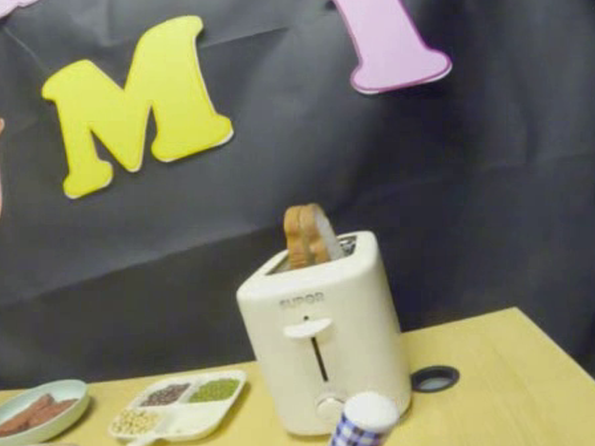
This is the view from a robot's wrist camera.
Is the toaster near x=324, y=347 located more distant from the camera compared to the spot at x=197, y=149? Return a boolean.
false
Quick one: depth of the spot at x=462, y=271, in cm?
The camera is 62.1 centimeters from the spot at x=462, y=271.
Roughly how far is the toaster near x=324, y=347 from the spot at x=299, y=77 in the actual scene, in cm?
Close to 49.2 centimeters.
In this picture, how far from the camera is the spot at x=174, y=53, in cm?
It's roughly 66.6 centimeters from the lens.
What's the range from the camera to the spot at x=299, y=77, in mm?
Close to 641 millimeters.
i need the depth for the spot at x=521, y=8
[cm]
Its depth is about 57.4 centimeters.
